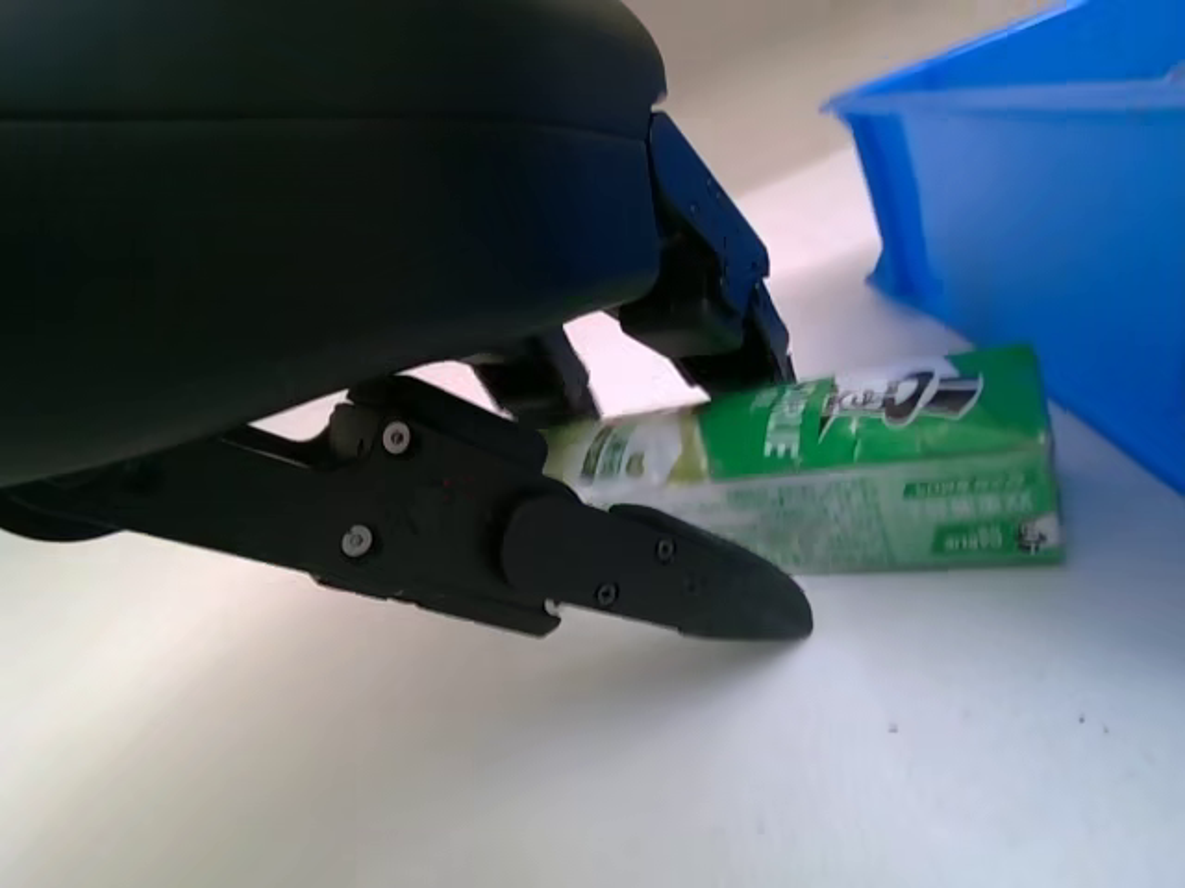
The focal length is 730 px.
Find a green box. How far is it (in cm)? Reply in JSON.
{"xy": [835, 465], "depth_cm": 12.1}
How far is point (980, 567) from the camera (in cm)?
12.2
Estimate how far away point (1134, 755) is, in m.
0.091
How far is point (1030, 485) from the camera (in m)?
0.108
